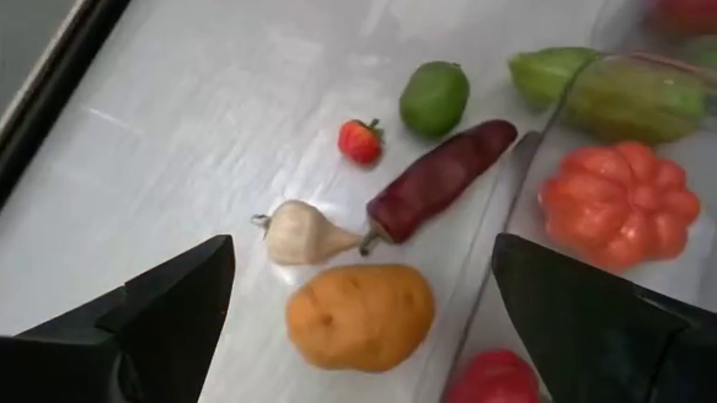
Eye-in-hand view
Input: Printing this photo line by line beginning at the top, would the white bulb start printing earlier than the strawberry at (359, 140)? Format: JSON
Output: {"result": "no"}
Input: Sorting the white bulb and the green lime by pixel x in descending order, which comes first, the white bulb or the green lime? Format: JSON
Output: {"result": "the green lime"}
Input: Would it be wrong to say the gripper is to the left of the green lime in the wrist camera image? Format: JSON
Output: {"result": "no"}
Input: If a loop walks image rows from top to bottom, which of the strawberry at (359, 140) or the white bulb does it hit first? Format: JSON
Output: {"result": "the strawberry"}
